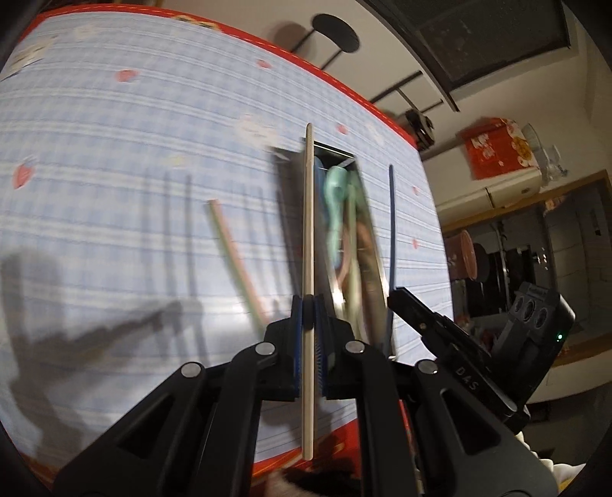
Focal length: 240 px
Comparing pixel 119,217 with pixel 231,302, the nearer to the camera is pixel 119,217.
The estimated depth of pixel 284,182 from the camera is 10.8 inches.
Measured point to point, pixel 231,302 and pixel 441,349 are 6.9 inches apart.
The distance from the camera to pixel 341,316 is 8.7 inches.
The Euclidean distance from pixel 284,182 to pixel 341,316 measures 6.5 inches.
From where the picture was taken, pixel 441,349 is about 5.2 inches away.
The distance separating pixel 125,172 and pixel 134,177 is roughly 0.4 inches.
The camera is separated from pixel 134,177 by 6.4 inches.
